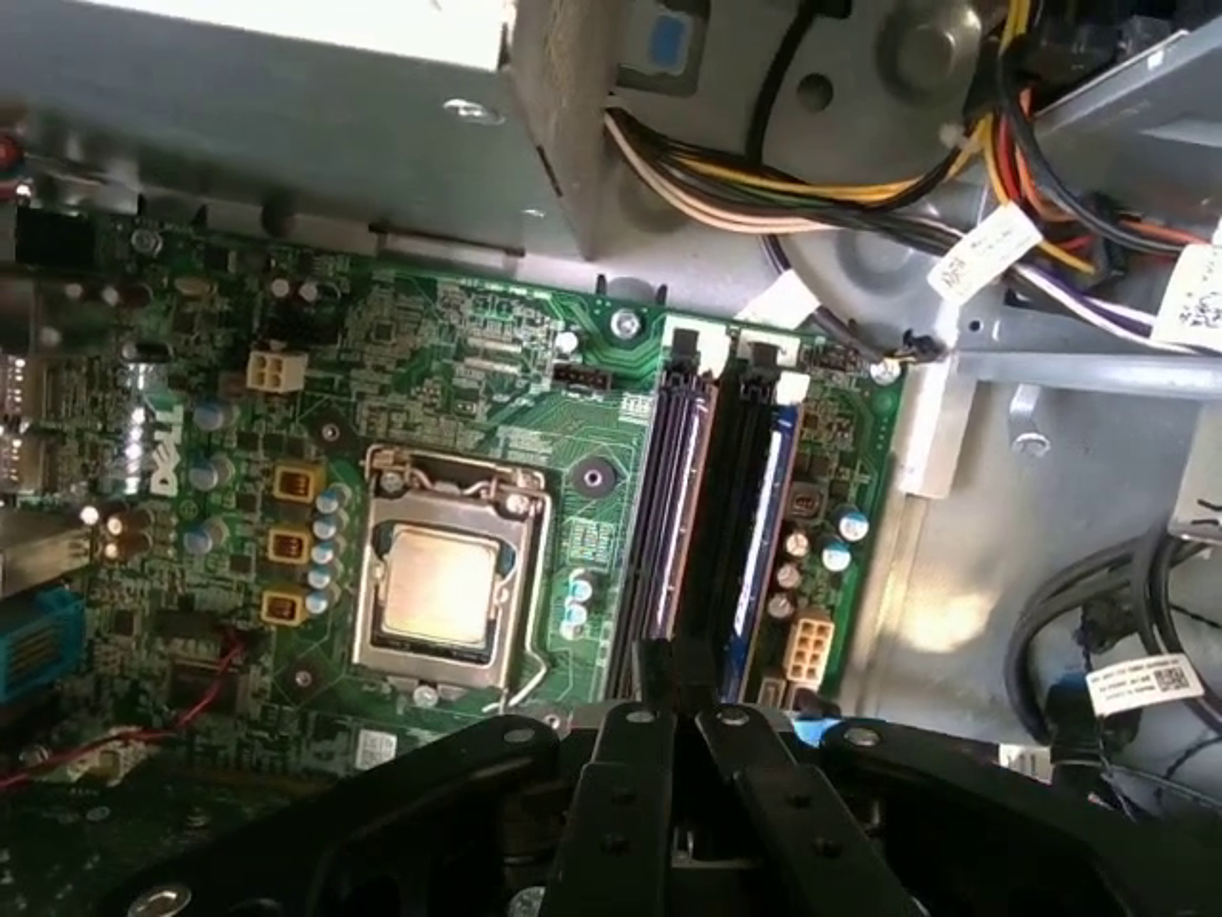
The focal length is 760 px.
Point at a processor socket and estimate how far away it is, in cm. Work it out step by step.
Location: (455, 535)
Edge pixels: (434, 681), (462, 459)
Size in pixels = √((462 − 434)² + (681 − 459)²) = 224 px
Actual size ≈ 6.5 cm
Depth = focal length × actual size / size in pixels = 760 × 6.5 / 224 = 22.1 cm
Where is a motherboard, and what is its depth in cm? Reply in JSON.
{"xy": [392, 505], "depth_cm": 21.0}
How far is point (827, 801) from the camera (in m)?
0.092
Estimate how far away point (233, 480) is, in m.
0.214
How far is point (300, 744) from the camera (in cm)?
22.7
